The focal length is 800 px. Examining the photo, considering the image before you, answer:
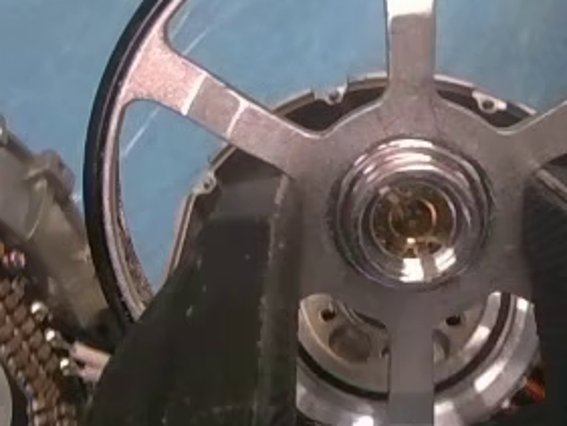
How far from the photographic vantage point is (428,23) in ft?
0.30

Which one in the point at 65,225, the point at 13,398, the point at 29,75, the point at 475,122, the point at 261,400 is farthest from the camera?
the point at 29,75

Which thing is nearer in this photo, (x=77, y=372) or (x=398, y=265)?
(x=398, y=265)

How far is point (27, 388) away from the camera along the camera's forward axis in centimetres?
12.2

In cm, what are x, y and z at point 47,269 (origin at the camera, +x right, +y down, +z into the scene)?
(-3.9, 0.9, 13.5)

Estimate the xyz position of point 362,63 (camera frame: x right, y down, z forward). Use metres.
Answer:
(0.022, -0.041, 0.217)

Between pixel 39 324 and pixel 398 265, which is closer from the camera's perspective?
pixel 398 265

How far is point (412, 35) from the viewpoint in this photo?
0.09 metres

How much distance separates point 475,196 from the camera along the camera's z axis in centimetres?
9.1

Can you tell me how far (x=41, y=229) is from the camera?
0.14 meters

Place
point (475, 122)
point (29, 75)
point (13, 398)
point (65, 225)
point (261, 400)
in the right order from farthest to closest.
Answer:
point (29, 75)
point (65, 225)
point (13, 398)
point (475, 122)
point (261, 400)

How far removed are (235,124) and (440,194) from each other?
0.084ft

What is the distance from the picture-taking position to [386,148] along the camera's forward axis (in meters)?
0.09

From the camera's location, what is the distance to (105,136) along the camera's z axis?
0.10 meters

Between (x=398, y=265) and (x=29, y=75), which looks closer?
(x=398, y=265)

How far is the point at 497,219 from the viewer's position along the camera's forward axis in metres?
0.09

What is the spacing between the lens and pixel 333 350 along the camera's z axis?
151mm

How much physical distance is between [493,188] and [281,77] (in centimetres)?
13.6

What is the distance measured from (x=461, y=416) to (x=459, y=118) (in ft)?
0.23

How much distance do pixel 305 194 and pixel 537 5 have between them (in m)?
0.15

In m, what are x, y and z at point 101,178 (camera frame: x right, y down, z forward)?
(-0.023, -0.004, 0.101)

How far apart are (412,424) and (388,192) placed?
0.115 ft
